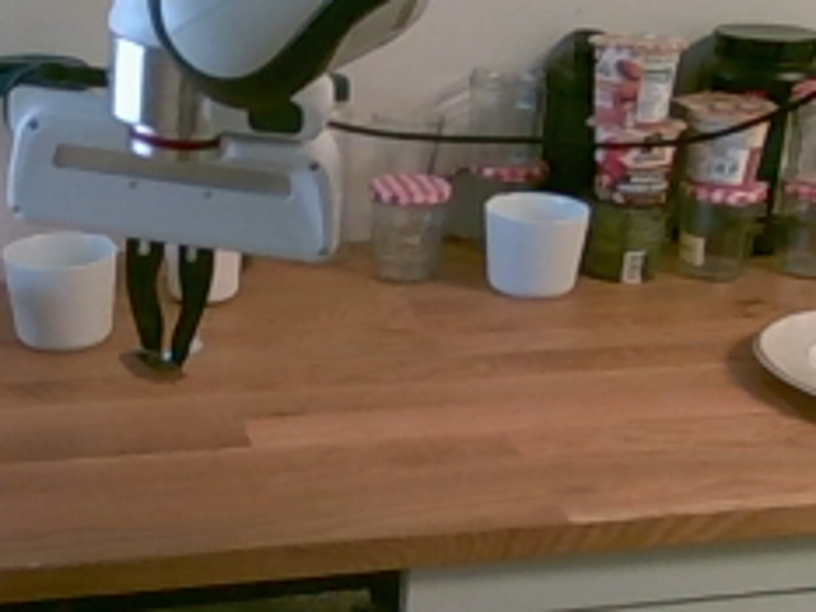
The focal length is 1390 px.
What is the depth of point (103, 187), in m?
0.816
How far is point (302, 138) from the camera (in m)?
0.766
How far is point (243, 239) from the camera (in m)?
0.817
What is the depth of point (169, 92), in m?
0.754
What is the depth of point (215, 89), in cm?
64.6
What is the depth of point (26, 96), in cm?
81.2
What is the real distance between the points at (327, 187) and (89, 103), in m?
0.148
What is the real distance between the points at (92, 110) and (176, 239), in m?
0.089
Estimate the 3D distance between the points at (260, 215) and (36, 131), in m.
0.139
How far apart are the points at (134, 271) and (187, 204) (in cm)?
6.0
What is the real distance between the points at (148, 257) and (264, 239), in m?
0.075
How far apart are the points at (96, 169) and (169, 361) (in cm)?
13.2
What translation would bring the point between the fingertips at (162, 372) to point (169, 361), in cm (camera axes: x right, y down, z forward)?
0.5, -0.6, -1.8
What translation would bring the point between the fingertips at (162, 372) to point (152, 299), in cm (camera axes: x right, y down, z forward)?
-0.4, -4.4, -3.8
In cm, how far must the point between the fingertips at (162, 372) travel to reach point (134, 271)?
7.7
